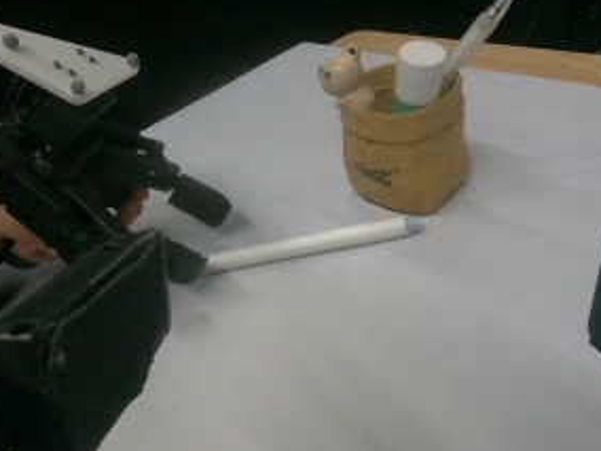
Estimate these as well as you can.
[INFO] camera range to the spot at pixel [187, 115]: 0.549 m
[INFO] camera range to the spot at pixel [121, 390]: 0.074 m
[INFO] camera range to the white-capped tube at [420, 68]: 0.236 m
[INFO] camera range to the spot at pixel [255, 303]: 0.284 m
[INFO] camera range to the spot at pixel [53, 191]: 0.258 m
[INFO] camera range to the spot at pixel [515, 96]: 0.379 m
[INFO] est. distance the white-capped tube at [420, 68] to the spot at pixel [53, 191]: 0.207 m
